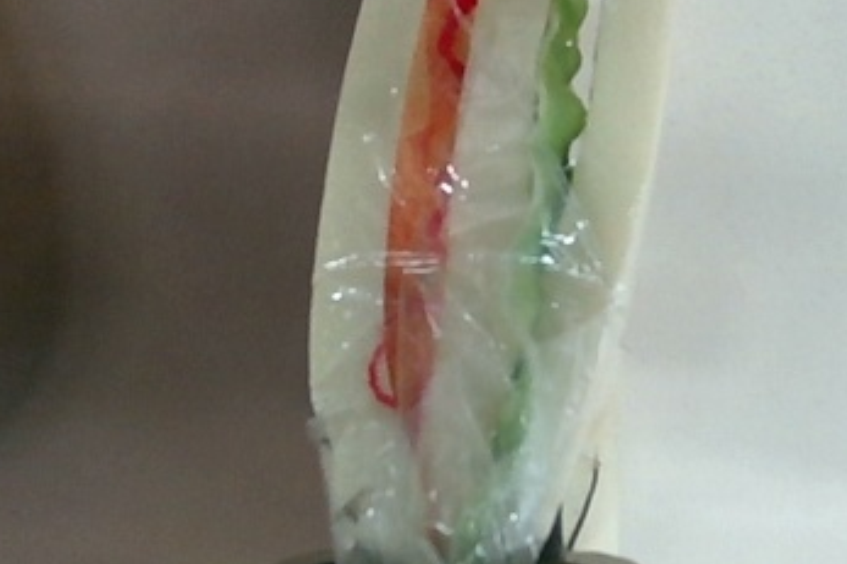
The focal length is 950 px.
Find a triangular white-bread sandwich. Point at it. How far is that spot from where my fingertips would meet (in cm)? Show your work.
Where the fingertips would meet: at (476, 511), depth ≈ 16.3 cm
Triangular white-bread sandwich: at (482, 189), depth ≈ 14.6 cm
Forward = object depth - fingertip depth = 14.6 - 16.3 = -1.7 cm
Right of the fingertips ≈ 0.2 cm
Down from the fingertips ≈ -5.5 cm
Straight-line distance = √(forward² + right² + down²) = √((-1.7)² + 0.2² + (-5.5)²) = 5.8 cm
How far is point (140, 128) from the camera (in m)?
0.294
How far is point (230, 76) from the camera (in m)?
0.283
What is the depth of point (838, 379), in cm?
28.2
